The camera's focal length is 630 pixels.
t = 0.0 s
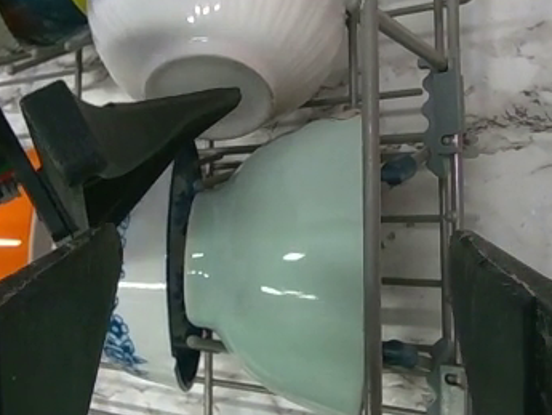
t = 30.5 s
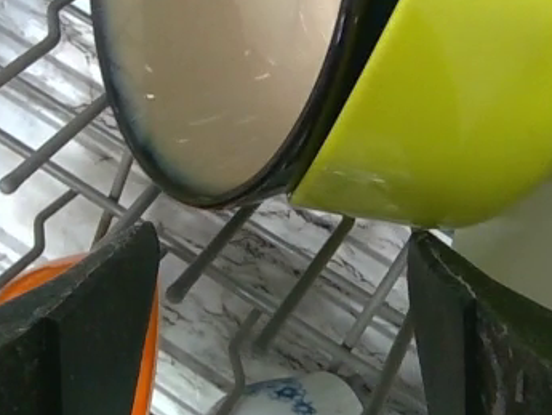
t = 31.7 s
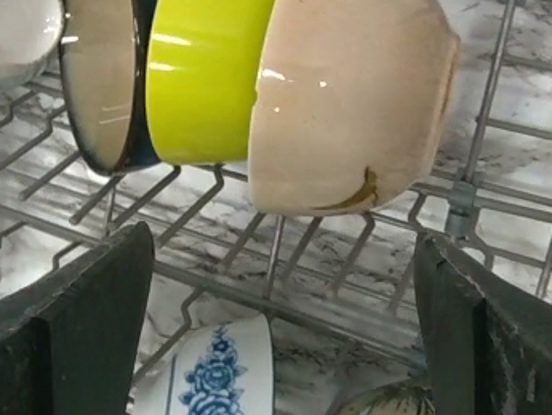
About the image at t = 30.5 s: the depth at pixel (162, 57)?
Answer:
around 18.1 cm
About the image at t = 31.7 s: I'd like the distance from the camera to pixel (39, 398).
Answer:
around 9.2 cm
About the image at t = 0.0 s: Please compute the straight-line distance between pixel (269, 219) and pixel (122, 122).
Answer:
around 5.8 cm
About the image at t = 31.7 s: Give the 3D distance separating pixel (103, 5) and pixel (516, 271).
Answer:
around 25.2 cm
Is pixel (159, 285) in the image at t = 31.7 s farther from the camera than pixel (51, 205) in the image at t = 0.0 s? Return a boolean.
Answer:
true
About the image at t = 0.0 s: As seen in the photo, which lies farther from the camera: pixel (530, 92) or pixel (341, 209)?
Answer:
pixel (530, 92)
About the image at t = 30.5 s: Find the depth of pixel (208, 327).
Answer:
around 30.8 cm
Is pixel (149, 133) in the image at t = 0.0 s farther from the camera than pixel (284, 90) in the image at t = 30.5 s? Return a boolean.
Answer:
true
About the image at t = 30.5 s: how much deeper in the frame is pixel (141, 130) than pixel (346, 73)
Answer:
around 7.3 cm
